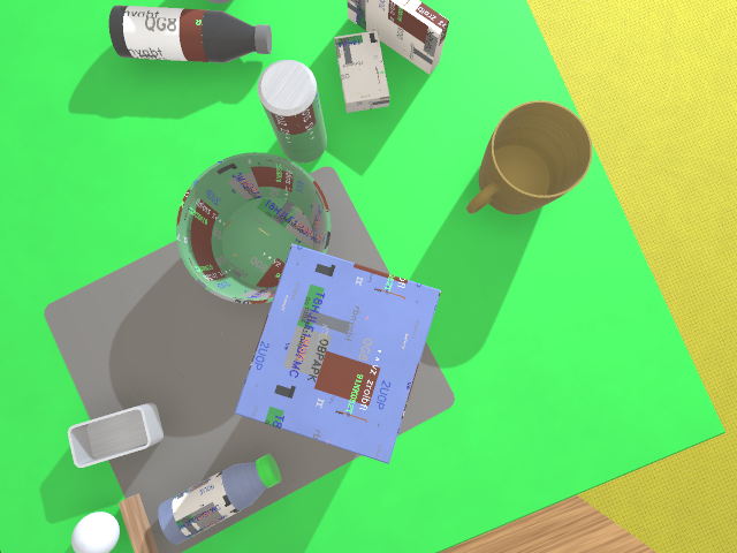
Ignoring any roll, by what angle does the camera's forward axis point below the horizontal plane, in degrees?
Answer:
83
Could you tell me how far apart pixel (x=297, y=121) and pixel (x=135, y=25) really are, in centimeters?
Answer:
23.5
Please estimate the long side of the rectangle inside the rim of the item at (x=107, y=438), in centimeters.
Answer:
7.2
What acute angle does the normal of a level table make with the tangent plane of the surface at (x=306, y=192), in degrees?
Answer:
16
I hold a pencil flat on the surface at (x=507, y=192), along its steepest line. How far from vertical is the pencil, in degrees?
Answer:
2
